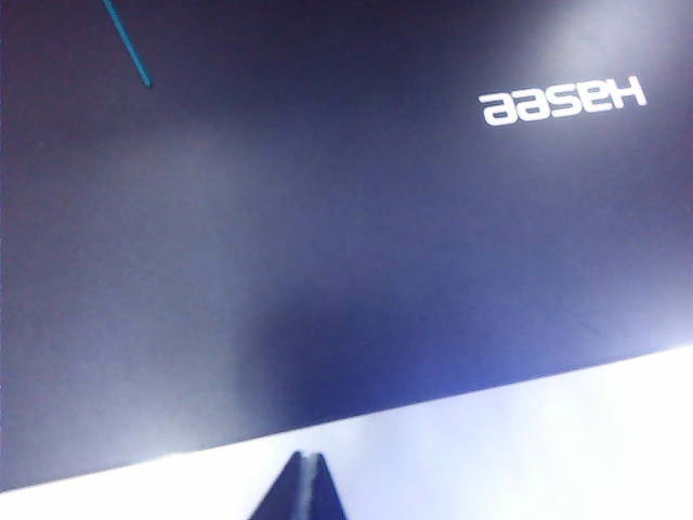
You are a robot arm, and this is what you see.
### Depth of the point at (238, 355) from the viewer? A rough figure will do. Use a full sentence.
The camera is separated from the point at (238, 355) by 12 centimeters.

### Depth of the point at (428, 157) from the viewer? A rough figure will do. Use a full sentence.
The camera is separated from the point at (428, 157) by 14 centimeters.

### Depth of the point at (610, 99) from the viewer? A rough figure will do. Use a full sentence.
The camera is separated from the point at (610, 99) by 15 centimeters.

### Depth of the point at (330, 213) from the viewer? A rough figure will do. Use a full sentence.
The camera is separated from the point at (330, 213) by 13 centimeters.

### Depth of the point at (155, 207) from the viewer? A rough figure will do. Use a full sentence.
The camera is separated from the point at (155, 207) by 13 centimeters.

### Depth of the point at (126, 154) from the viewer? A rough figure will do. Use a full sentence.
The camera is separated from the point at (126, 154) by 13 centimeters.

### How far does the point at (330, 213) sit from the point at (610, 99)? A rough figure will do. Use a full sentence.
As the crow flies, the point at (610, 99) to the point at (330, 213) is 9 centimeters.

### camera to the point at (517, 167) distance pls
A rough figure will do. Use a full sentence.
The point at (517, 167) appears at a camera distance of 14 centimeters.

